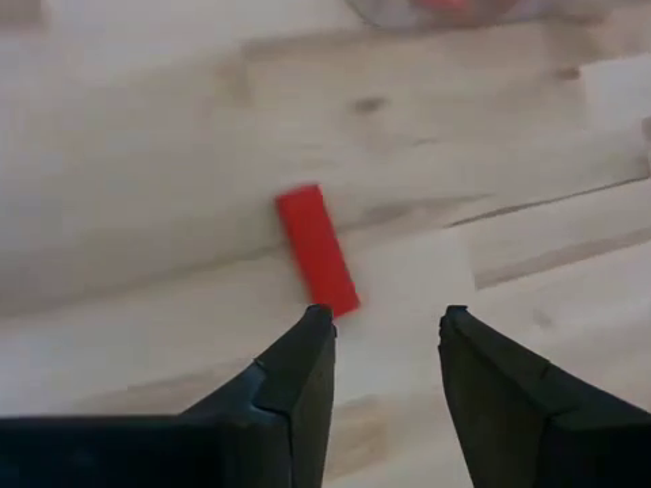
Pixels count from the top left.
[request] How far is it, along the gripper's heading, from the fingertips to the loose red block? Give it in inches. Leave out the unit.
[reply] 5.2
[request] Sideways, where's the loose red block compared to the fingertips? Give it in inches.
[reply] left by 1.1
